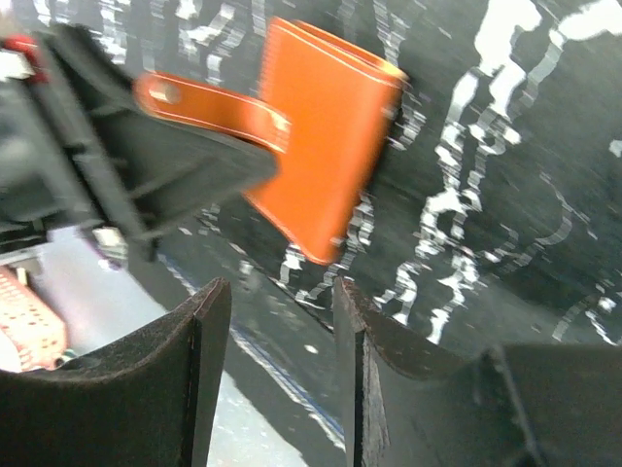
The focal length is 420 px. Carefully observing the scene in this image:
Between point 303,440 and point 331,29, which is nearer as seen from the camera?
point 331,29

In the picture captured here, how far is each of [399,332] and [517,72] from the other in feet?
0.403

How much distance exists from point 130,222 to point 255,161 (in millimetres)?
71

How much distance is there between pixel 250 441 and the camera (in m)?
0.364

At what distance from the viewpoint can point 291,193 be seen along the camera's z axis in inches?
9.08

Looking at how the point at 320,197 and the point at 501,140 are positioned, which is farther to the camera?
the point at 320,197

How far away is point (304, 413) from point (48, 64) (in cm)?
25.9

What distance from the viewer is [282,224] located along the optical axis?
0.801ft

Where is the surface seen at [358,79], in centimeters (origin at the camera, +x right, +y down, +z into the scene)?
(2.0, -6.4, 17.7)

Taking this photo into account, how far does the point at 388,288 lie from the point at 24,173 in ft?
0.608

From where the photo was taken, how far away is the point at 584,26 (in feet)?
0.475

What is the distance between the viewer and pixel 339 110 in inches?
7.44

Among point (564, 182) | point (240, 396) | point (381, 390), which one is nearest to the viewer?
point (381, 390)

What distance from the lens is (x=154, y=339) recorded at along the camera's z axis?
8.8 cm

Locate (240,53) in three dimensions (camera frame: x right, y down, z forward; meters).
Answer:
(-0.043, -0.110, 0.258)

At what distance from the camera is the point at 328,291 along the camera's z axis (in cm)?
25.7

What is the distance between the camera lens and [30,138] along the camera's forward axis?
17.6cm

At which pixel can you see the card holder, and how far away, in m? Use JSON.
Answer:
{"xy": [327, 136], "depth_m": 0.200}
